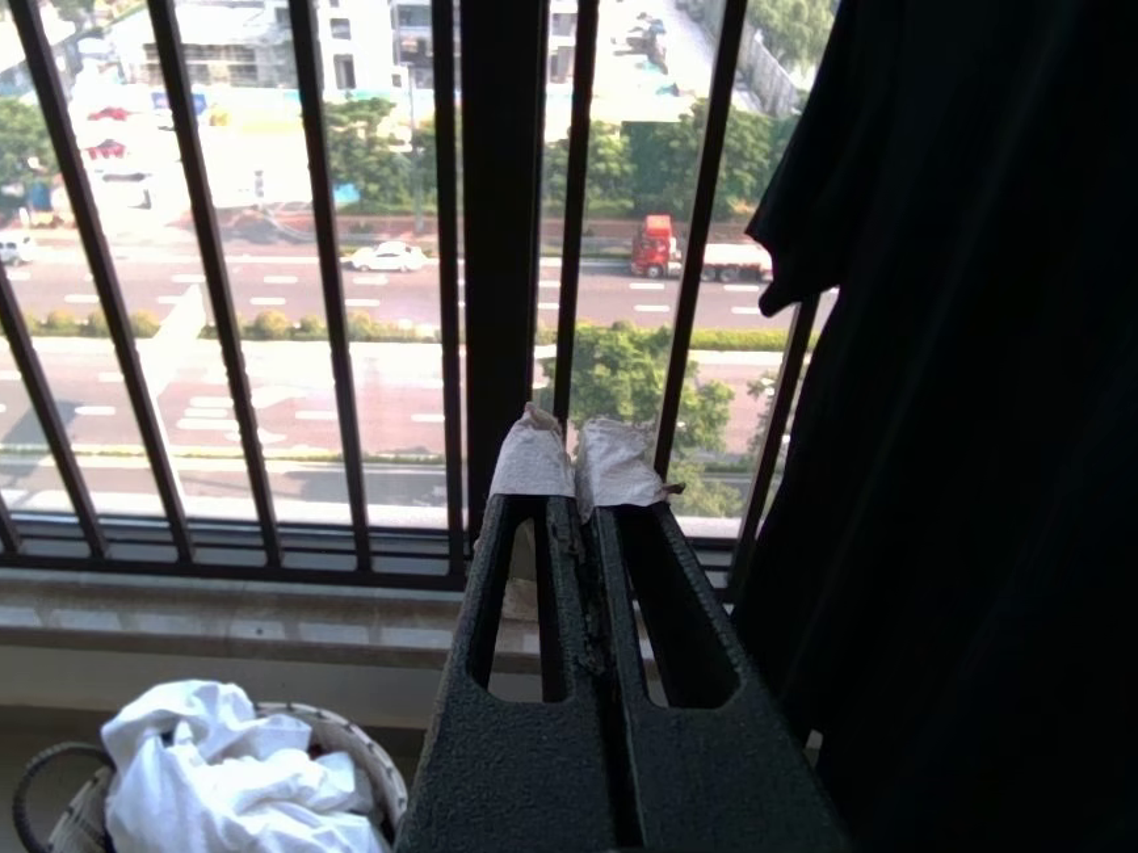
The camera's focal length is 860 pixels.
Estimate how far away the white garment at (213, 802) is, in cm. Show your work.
True span ≈ 27.9 cm
Edge pixels: (107, 801), (372, 804)
Span in pixels = √((372 - 107)² + (804 - 801)²) = 265 px
Distance from the camera = focal length · true span / span in pixels = 860 · 27.9 / 265 = 90.5 cm
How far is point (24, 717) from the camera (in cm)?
136.8
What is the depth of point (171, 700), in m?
0.987
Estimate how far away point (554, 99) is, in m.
0.844
